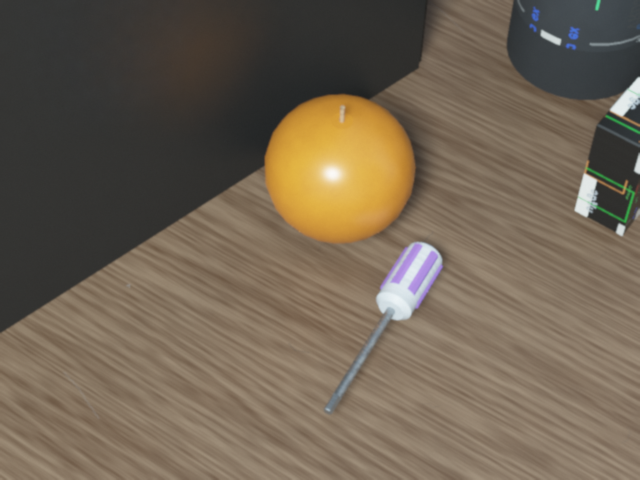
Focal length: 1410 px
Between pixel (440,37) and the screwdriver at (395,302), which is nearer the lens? the screwdriver at (395,302)
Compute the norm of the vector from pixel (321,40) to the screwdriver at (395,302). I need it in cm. 15.4 cm
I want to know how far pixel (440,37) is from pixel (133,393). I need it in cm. 31.6 cm
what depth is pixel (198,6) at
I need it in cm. 68.3 cm
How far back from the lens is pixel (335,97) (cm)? 75.1 cm
